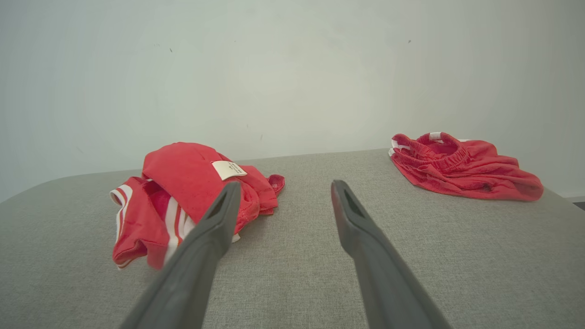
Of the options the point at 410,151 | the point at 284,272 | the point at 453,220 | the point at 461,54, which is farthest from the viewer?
the point at 461,54

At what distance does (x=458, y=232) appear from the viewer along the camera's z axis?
236 millimetres

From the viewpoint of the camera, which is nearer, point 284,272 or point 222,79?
point 284,272

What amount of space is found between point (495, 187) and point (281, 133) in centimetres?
47.6

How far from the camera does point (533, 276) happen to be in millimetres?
181

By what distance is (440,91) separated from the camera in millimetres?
572

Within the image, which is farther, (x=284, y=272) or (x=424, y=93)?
(x=424, y=93)

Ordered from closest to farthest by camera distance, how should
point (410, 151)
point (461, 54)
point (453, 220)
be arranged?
point (453, 220)
point (410, 151)
point (461, 54)

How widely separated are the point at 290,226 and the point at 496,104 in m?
0.655

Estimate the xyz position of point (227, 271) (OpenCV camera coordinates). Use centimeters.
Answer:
(-6.6, 10.9, 22.0)

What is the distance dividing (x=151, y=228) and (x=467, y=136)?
0.741 metres

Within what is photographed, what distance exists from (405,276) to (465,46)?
682 mm

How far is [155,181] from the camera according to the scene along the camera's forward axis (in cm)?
22.5

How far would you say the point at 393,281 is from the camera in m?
0.061

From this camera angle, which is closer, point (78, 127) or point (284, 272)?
point (284, 272)

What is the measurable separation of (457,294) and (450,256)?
0.041 metres

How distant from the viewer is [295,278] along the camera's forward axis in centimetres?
20.7

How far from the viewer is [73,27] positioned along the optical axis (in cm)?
56.6

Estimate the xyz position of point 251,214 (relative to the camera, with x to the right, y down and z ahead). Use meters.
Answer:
(-0.043, 0.053, 0.232)

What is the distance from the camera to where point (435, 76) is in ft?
1.840

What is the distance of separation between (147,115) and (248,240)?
572 millimetres

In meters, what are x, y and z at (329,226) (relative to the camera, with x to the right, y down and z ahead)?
(0.044, 0.074, 0.262)

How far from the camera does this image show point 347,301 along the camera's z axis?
7.23 inches
